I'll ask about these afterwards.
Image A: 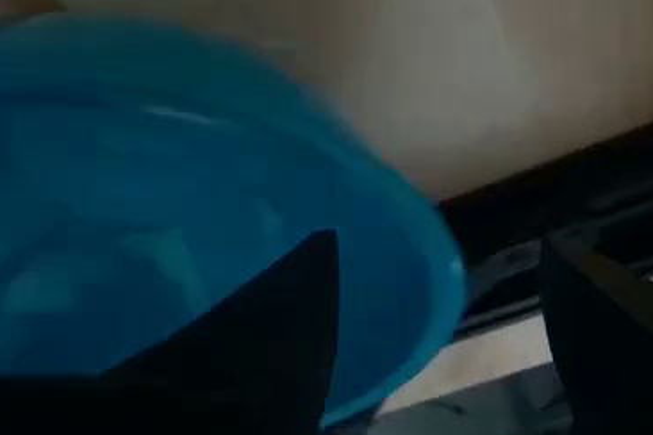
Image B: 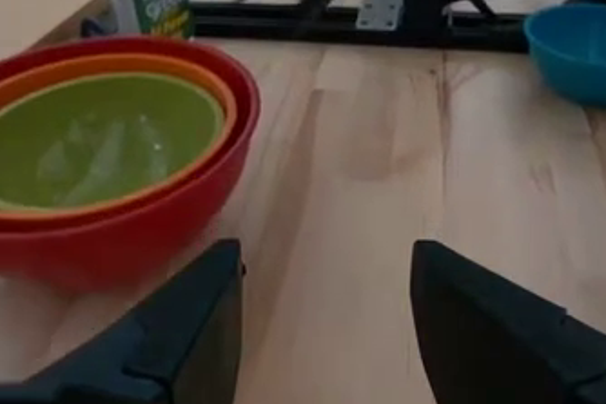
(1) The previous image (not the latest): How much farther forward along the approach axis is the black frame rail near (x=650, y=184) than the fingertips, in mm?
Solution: 91
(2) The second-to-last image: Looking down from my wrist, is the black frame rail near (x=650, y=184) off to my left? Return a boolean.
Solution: False
